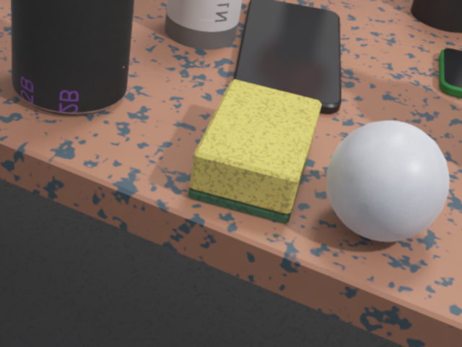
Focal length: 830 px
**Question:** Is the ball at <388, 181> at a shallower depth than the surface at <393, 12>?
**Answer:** yes

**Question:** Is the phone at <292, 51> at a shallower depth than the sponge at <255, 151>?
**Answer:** no

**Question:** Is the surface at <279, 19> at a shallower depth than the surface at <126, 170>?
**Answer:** no

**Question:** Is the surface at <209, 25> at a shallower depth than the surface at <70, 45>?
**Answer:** no

